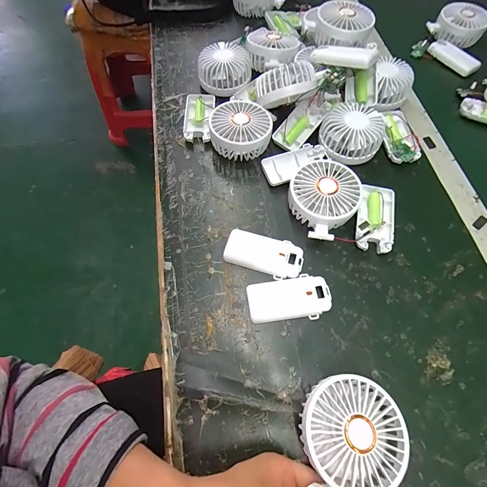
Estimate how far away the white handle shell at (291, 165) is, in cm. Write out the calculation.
Edge pixels: (264, 174), (325, 152)
Real size: about 9.2 cm
Size in the image = sqrt((325 - 264)^2 + (174 - 152)^2) = 65 px
Focal length: about 280 px
Distance = focal length * real size / size in the image = 280 * 9.2 / 65 = 39.6 cm
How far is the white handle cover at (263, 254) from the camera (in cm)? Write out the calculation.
Edge pixels: (227, 241), (302, 266)
Real size: about 9.7 cm
Size in the image = sqrt((302 - 227)^2 + (266 - 241)^2) = 79 px
Distance = focal length * real size / size in the image = 280 * 9.7 / 79 = 34.4 cm
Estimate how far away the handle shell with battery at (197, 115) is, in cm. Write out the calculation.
Edge pixels: (198, 94), (192, 142)
Real size: about 7.4 cm
Size in the image = sqrt((198 - 192)^2 + (142 - 94)^2) = 48 px
Distance = focal length * real size / size in the image = 280 * 7.4 / 48 = 43.2 cm
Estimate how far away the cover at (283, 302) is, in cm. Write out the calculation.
Edge pixels: (248, 307), (331, 294)
Real size: about 9.5 cm
Size in the image = sqrt((331 - 248)^2 + (307 - 294)^2) = 84 px
Distance = focal length * real size / size in the image = 280 * 9.5 / 84 = 31.7 cm
